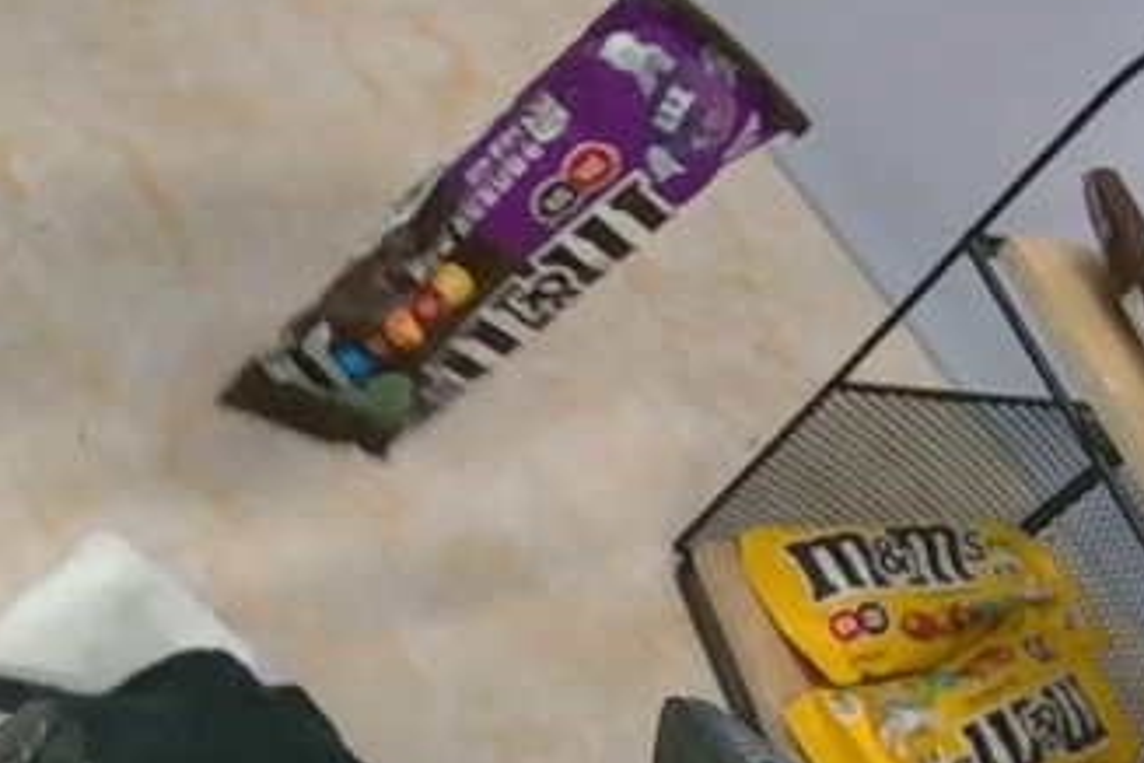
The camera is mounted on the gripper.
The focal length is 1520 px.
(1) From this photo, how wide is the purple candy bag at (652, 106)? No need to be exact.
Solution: 4 centimetres
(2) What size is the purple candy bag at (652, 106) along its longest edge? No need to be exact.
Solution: 14 centimetres
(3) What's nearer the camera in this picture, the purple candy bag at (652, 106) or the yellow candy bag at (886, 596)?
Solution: the purple candy bag
